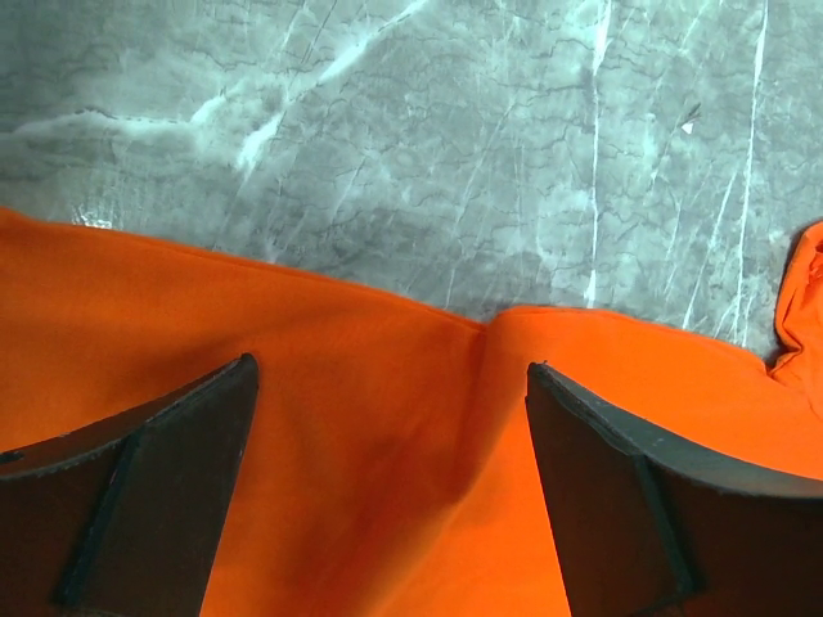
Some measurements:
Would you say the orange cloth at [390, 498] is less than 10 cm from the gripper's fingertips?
Yes
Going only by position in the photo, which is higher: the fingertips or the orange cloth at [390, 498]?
The fingertips
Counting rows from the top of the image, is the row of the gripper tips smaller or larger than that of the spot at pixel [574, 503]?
Smaller
